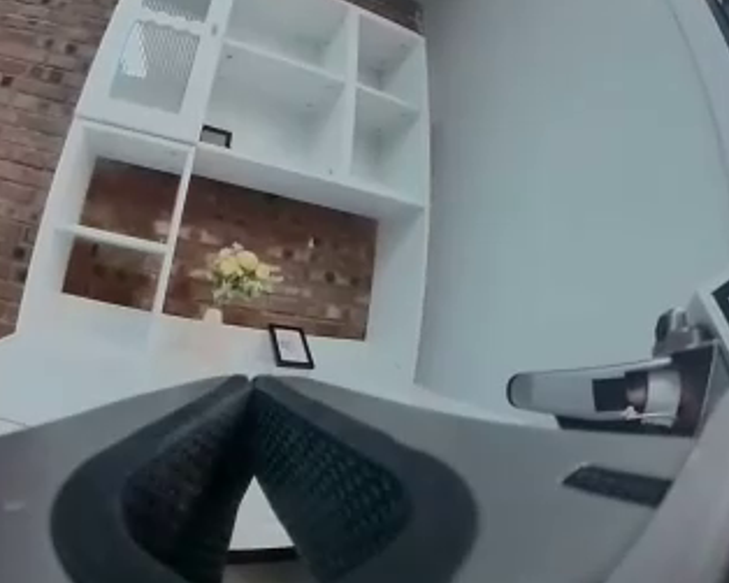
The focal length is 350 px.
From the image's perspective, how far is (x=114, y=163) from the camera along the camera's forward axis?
0.785m

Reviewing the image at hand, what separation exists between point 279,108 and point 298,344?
2.479 ft

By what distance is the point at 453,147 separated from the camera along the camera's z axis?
4.655 feet

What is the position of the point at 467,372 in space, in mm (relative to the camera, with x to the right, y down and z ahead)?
(363, 286, 1307)

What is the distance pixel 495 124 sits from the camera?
1.259 meters

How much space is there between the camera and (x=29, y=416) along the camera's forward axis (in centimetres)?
28.3

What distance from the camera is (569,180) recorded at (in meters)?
1.050

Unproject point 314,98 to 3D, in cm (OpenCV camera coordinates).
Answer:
(-12.9, -59.4, 98.0)

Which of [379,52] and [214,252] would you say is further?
[379,52]

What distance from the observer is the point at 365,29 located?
0.993 meters

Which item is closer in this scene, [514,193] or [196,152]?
[196,152]

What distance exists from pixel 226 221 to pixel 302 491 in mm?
1032

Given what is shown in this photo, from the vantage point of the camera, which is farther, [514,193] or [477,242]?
[477,242]

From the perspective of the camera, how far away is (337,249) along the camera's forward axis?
1246mm

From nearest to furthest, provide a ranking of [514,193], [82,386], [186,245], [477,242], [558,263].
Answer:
[82,386], [186,245], [558,263], [514,193], [477,242]

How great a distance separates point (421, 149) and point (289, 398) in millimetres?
1076

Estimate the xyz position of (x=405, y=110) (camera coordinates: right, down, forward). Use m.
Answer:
(0.155, -0.559, 1.044)

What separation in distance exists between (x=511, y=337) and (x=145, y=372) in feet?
3.481

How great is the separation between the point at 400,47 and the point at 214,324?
3.670 feet

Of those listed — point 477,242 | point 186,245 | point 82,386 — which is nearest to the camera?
point 82,386

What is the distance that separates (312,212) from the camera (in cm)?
118.1

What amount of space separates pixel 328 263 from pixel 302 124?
1.600 feet

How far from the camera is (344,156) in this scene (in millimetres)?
893
